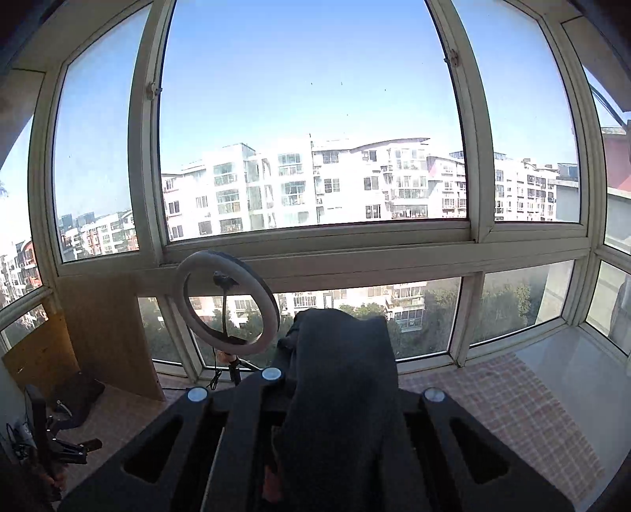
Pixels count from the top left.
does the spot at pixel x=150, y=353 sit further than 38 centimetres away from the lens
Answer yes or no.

yes

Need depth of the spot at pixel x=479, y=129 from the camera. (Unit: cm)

The camera is 42.4 centimetres from the spot at pixel x=479, y=129.

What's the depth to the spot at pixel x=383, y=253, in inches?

Close to 20.1 inches.

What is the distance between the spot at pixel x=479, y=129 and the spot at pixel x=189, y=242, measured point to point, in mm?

It comes to 792 millimetres.

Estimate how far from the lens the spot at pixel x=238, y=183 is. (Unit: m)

It's roughly 0.557 metres from the lens.

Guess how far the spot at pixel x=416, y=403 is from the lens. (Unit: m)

It's roughly 0.073 metres from the lens.

